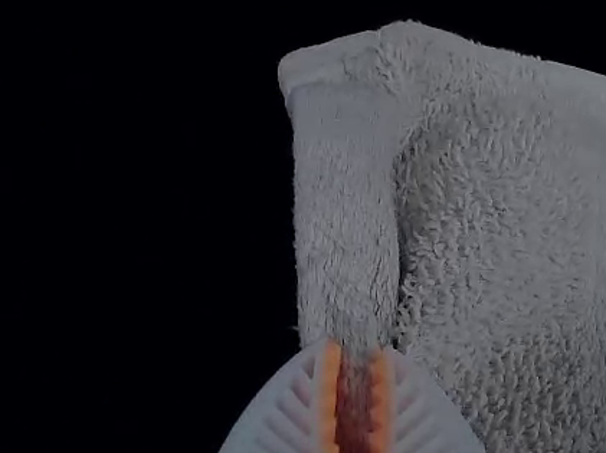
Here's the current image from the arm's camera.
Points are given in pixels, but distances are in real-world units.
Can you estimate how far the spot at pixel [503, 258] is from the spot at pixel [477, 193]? Approximately 1.4 centimetres
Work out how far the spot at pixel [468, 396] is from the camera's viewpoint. Approximately 14.3 centimetres
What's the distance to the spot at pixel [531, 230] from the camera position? Approximately 15.5 centimetres
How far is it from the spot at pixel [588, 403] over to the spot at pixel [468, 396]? Approximately 2.6 centimetres
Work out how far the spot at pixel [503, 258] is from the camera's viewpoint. Approximately 15.3 centimetres
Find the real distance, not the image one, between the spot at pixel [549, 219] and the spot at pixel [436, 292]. Approximately 2.9 centimetres
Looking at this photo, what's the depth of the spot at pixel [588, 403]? Approximately 14.6 centimetres
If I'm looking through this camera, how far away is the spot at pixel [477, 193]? Approximately 15.6 centimetres
